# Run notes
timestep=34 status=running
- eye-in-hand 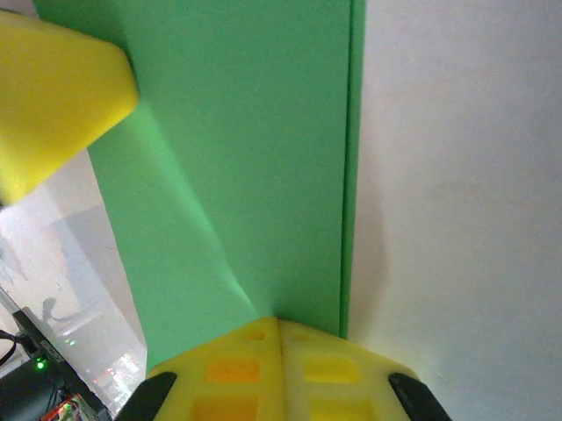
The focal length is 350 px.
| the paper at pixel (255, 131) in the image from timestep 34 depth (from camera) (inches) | 3 |
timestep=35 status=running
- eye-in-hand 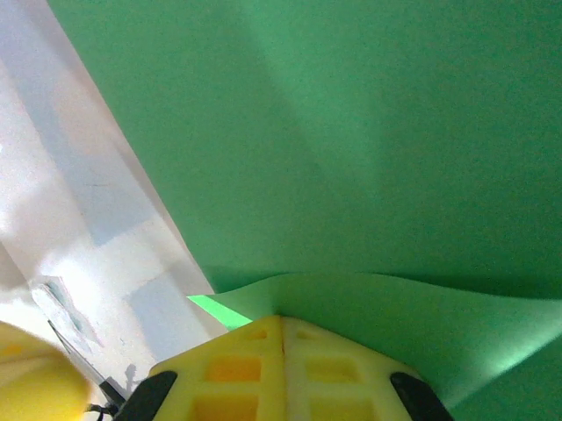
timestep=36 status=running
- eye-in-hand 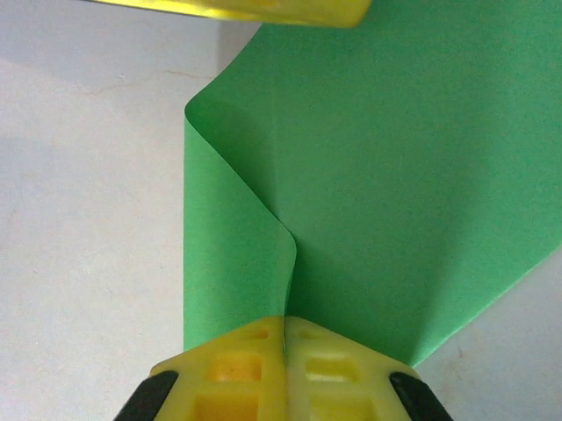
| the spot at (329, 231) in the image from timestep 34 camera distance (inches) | 3 |
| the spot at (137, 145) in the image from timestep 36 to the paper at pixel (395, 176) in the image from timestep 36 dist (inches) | 4 |
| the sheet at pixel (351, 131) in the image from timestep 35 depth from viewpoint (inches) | 2 |
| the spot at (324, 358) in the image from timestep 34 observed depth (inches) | 3 |
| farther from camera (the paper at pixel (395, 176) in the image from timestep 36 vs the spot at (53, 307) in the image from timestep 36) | spot at (53, 307) in the image from timestep 36 |
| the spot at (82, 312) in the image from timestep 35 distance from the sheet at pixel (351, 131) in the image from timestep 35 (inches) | 14 |
